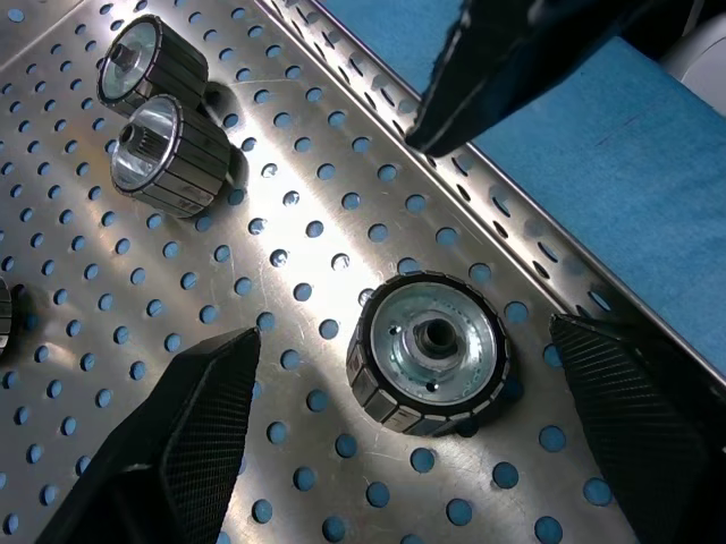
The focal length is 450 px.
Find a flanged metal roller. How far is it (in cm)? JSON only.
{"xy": [429, 346], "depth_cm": 10.0}
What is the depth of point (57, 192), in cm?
18.1
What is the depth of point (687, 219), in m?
0.12
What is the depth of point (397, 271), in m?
0.13
